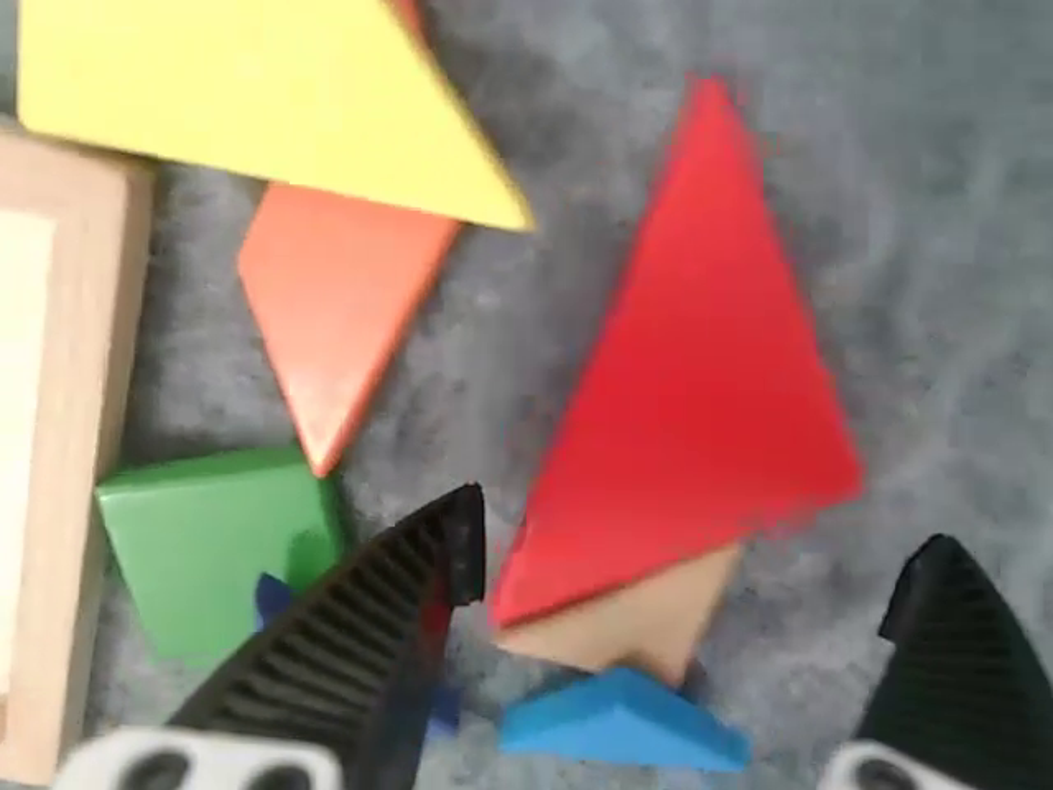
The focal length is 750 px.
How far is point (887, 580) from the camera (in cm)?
13.4
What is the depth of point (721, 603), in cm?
13.7
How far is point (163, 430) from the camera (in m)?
0.129
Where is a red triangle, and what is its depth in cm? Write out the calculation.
Position in the image: (690, 379)
Edges: (594, 348), (855, 452)
Apparent size = sqrt((855 - 594)**2 + (452 - 348)**2) = 281 px
Actual size ~ 4.5 cm
Distance = focal length * actual size / apparent size = 750 * 4.5 / 281 = 12.0 cm
